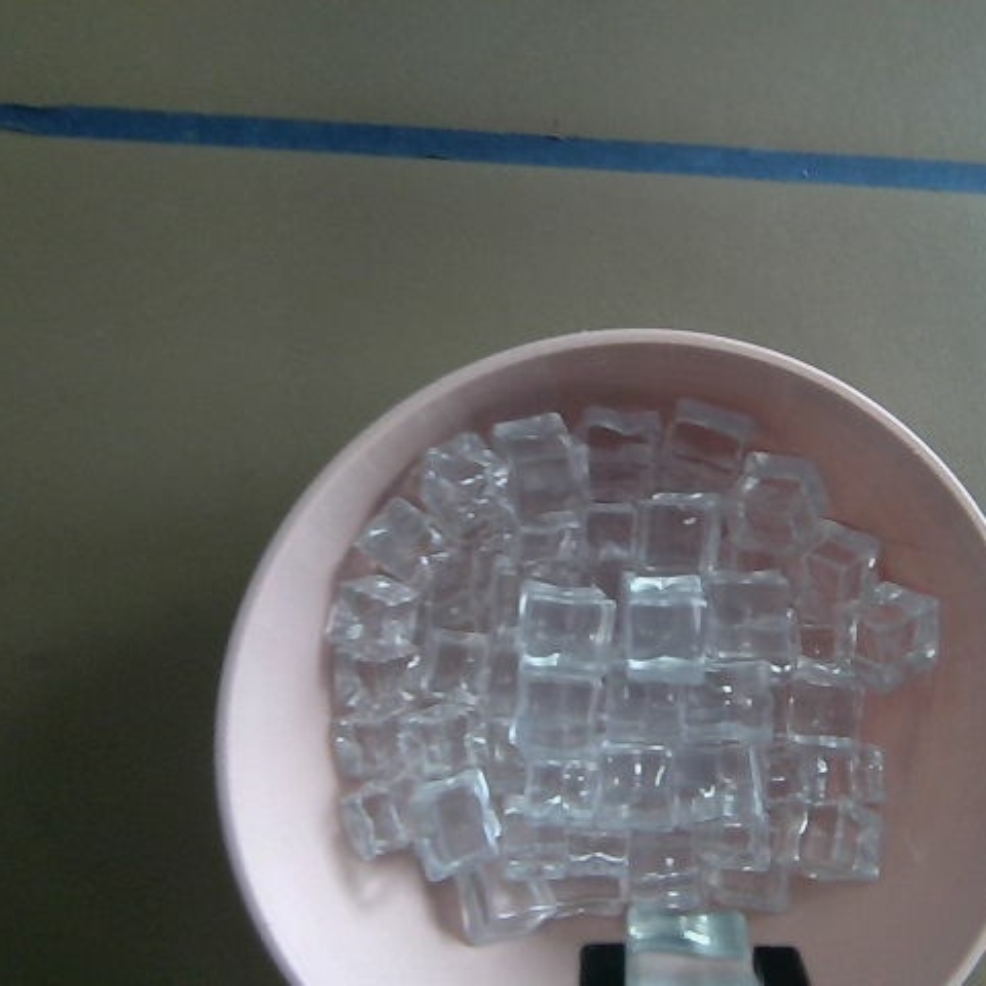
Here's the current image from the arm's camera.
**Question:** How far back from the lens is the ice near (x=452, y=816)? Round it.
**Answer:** 0.27 m

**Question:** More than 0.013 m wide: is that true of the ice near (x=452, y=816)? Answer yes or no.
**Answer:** yes

